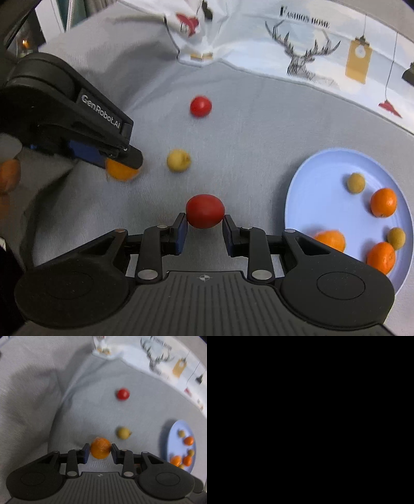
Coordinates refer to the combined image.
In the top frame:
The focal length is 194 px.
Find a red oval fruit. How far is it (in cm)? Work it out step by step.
Location: (205, 211)
Edges: (186, 211), (224, 211)
Size in pixels = 224 - 186 = 38 px
True size: about 2.8 cm
Distance from the camera = focal length * true size / size in pixels = 194 * 2.8 / 38 = 14.3 cm
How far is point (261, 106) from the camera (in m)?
0.291
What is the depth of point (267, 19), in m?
0.348
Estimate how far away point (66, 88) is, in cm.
6.8
